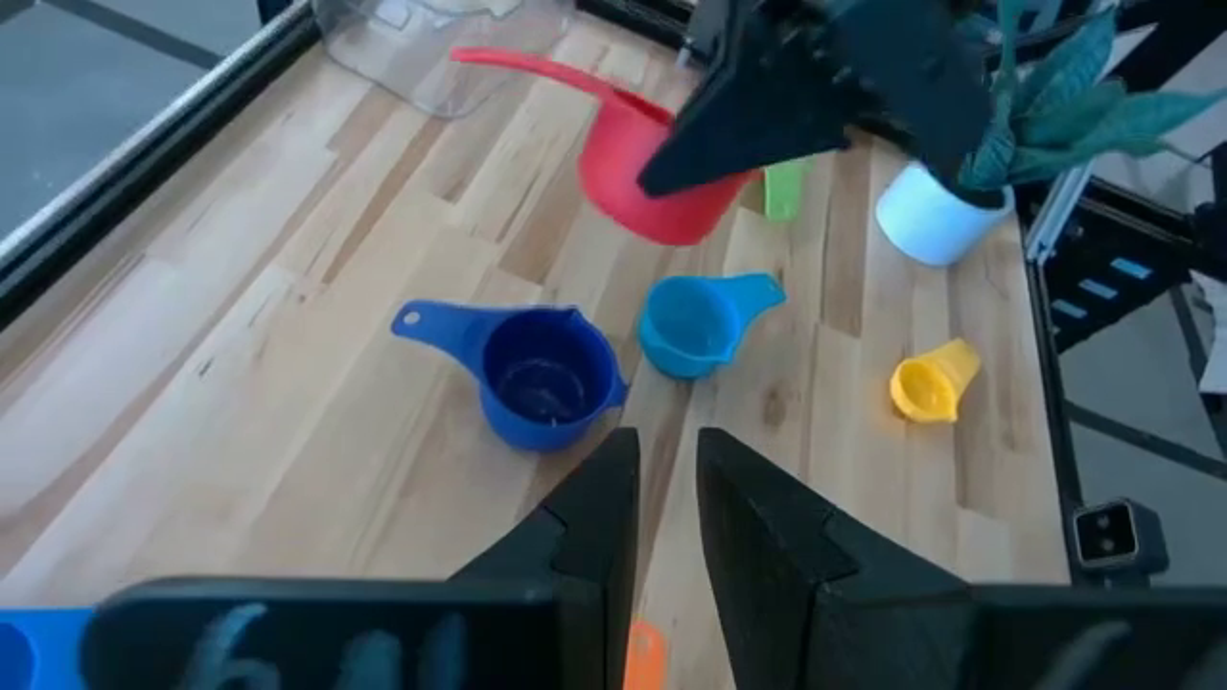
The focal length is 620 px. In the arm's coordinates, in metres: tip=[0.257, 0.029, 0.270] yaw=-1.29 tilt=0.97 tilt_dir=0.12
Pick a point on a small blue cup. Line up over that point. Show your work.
Small blue cup: pixel (41, 631)
Going straight down, the gripper lands at: (516, 670)
Error right in the picture ≈ -0.214 m
Error up in the picture ≈ 0.005 m
Picture right, in the arm's axes = (cos(yaw), sin(yaw)) = (cos(-1.29), sin(-1.29)) = (0.277, -0.961)
Picture up, in the arm's axes = (-sin(yaw), cos(yaw)) = (0.961, 0.277)
Move = error right · picture right + error up · picture up = -0.214 · (0.277, -0.961) + 0.005 · (0.961, 0.277) = (-0.054, 0.207) m
Target = tip + move = (0.257, 0.029) + (-0.054, 0.207) = (0.203, 0.236) m
Distance to move = √((-0.054)² + 0.207²) = 0.214 m
Lined up already (within 0.02 m)? 0.214 ≥ 0.02, so no
